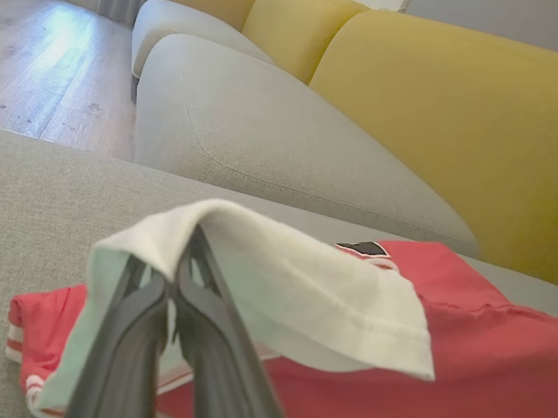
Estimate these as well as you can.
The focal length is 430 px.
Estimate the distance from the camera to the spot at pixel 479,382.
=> Looks like 23.8 cm.
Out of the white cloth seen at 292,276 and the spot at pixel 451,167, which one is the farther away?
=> The spot at pixel 451,167, by depth.
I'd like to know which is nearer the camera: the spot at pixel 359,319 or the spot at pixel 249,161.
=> Closer: the spot at pixel 359,319
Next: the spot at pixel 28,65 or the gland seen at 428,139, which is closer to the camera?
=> This photo doesn't show any gland.
